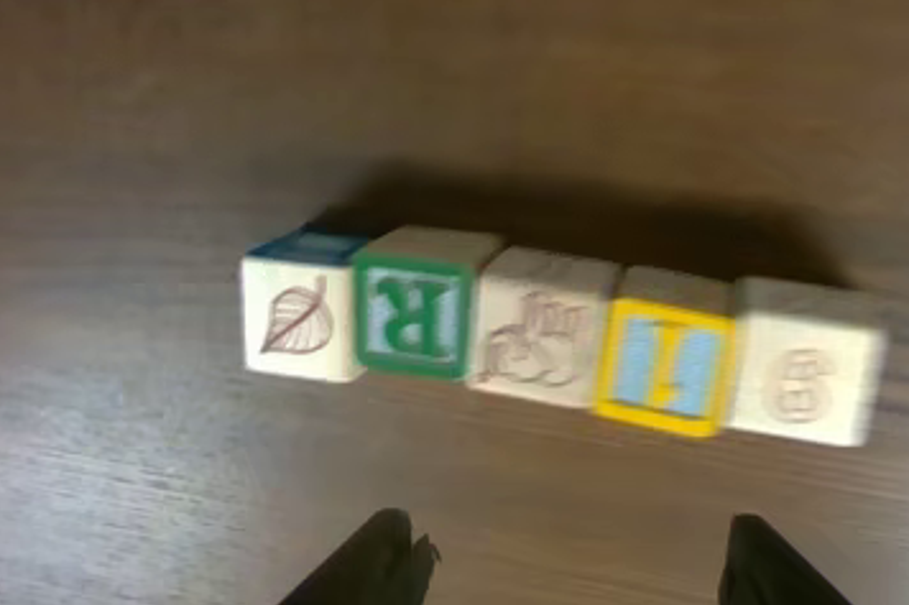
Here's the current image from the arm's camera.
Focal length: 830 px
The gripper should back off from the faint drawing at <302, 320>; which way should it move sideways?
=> right
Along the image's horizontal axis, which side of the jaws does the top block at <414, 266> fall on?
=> left
